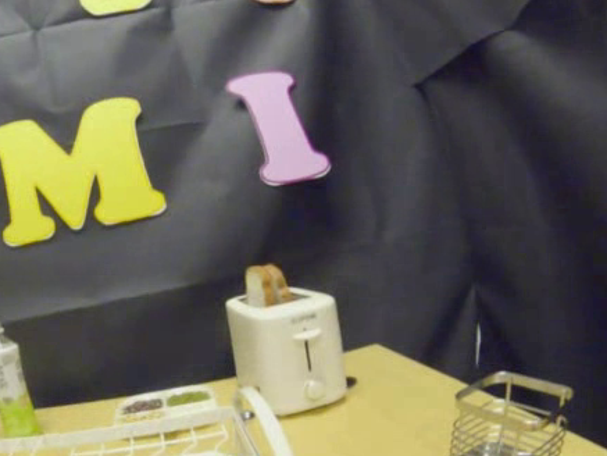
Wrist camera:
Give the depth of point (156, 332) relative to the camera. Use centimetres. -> Somewhere near 82.9 centimetres.
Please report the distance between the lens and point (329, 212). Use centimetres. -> About 101.5 centimetres from the camera.
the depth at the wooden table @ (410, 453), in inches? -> The depth is 15.7 inches.
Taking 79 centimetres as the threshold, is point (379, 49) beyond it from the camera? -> Yes
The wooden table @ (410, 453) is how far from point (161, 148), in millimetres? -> Close to 802 millimetres.
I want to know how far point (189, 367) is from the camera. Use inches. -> The camera is 32.9 inches from point (189, 367).
